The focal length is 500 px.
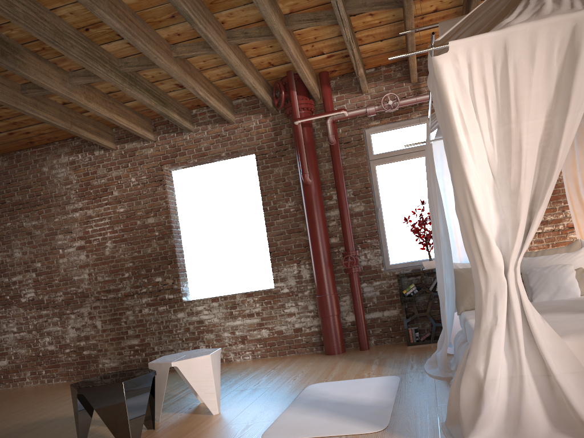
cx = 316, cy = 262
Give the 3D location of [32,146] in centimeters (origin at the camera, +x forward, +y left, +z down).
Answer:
(712, 404, -165)

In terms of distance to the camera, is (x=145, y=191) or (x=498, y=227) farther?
(x=145, y=191)

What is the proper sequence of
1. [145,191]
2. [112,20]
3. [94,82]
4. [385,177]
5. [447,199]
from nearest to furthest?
[112,20], [447,199], [94,82], [385,177], [145,191]

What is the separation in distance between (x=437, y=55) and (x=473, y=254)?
117 cm

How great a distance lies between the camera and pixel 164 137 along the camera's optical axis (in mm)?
6747

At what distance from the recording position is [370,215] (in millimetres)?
6196

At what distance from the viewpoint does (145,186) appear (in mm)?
6823

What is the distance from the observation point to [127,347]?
6.91 meters

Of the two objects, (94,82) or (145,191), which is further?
(145,191)

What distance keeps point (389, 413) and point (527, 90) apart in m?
2.14

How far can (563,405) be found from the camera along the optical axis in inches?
97.0

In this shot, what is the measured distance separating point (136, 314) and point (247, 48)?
380 cm

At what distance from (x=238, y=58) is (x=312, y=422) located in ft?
12.0

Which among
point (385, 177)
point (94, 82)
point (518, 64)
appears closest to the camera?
point (518, 64)

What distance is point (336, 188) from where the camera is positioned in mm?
6056

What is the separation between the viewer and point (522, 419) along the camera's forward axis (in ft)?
8.05

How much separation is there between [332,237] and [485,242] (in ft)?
12.5

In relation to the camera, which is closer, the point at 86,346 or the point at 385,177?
the point at 385,177

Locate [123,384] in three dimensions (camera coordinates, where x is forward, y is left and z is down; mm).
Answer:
(3406, 1307, 823)

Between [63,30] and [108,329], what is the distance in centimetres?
401

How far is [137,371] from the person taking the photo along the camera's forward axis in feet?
12.4

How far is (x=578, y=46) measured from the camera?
2438 mm

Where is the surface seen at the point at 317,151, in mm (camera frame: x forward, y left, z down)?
(6314, -5, -1387)
